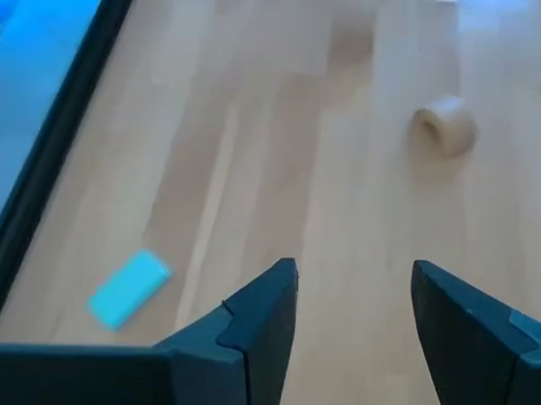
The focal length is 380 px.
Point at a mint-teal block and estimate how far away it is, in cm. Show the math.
Position in the image: (134, 283)
Edges: (114, 275), (143, 303)
Size in pixels = sqrt((143 - 114)**2 + (303 - 275)**2) = 40 px
Real size ~ 3.3 cm
Distance = focal length * real size / size in pixels = 380 * 3.3 / 40 = 31.4 cm
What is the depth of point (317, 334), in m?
0.30
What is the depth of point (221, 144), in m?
0.37
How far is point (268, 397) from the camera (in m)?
0.07
